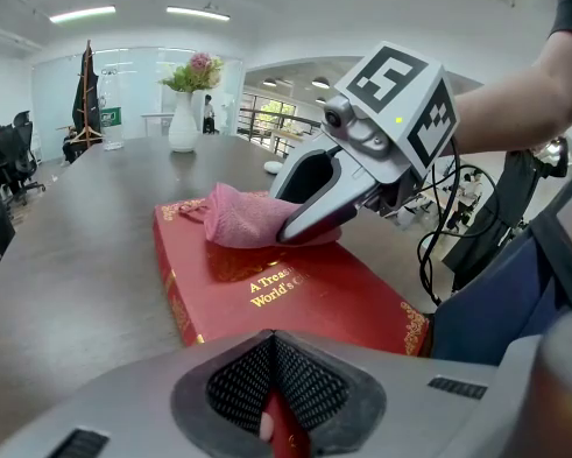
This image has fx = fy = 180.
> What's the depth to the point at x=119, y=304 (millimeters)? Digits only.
117
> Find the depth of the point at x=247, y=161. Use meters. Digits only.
0.576
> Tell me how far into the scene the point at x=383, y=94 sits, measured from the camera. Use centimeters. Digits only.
10.0
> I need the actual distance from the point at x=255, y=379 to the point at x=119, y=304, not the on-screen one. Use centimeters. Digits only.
14.8
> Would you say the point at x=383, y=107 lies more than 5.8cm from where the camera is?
yes
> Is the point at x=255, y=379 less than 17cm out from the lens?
yes
